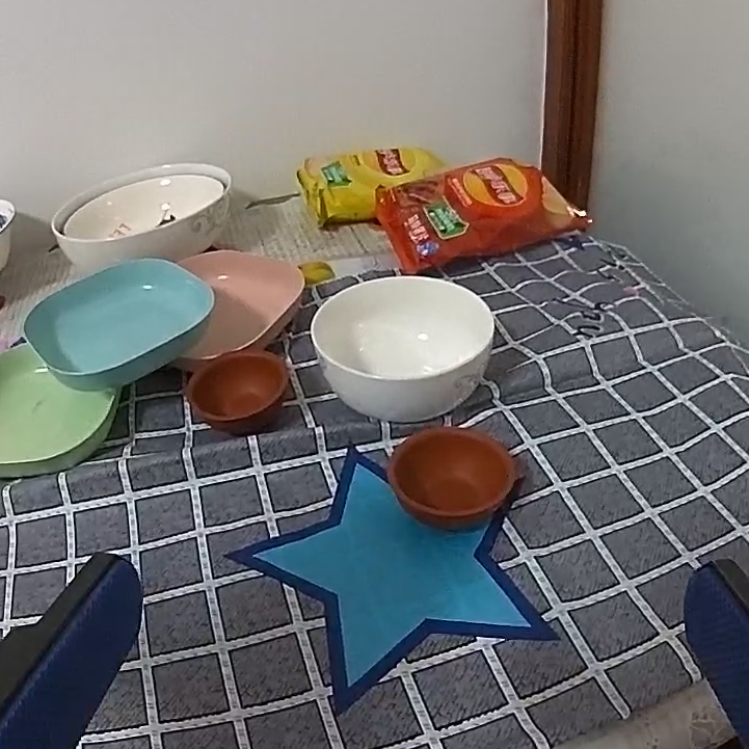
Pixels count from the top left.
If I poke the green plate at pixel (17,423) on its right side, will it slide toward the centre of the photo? no
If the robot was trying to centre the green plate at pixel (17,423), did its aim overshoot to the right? yes
